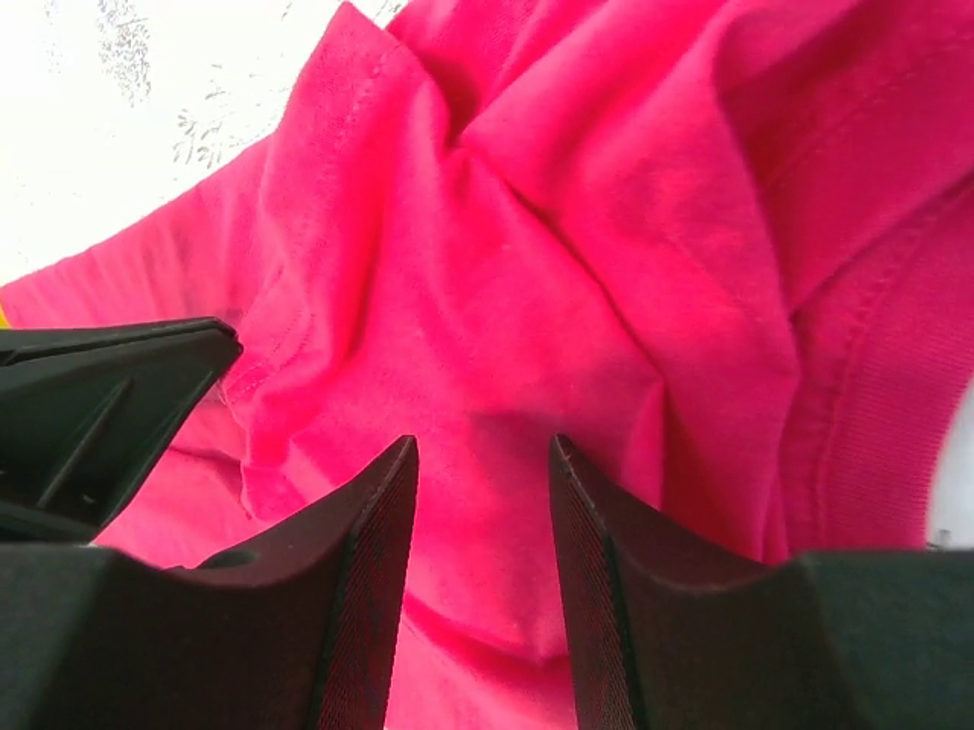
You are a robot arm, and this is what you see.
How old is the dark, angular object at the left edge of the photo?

The age of that object cannot be determined from the photo.

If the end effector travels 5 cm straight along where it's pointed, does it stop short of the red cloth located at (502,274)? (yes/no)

no

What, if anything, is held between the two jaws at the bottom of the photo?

The jaws are open over red fabric and do not appear to be gripping anything.

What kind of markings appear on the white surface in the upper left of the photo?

Dark, speckled, leaf-like markings

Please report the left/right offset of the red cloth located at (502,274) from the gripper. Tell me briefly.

Something like 0.5 cm right.

